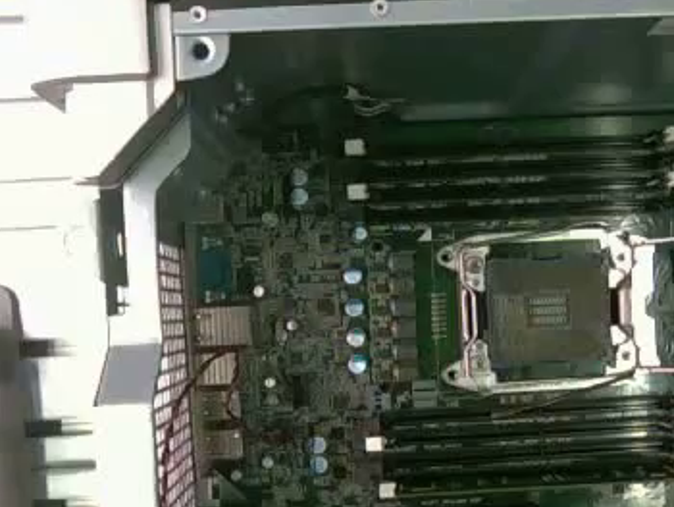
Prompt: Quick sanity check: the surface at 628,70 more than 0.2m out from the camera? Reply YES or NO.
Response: YES

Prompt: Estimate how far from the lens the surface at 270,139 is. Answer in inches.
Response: around 14in

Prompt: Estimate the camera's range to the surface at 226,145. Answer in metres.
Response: around 0.30m

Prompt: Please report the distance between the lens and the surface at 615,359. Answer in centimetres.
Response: around 35cm

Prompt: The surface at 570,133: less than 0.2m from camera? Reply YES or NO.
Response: NO

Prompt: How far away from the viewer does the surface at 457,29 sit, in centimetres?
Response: around 22cm

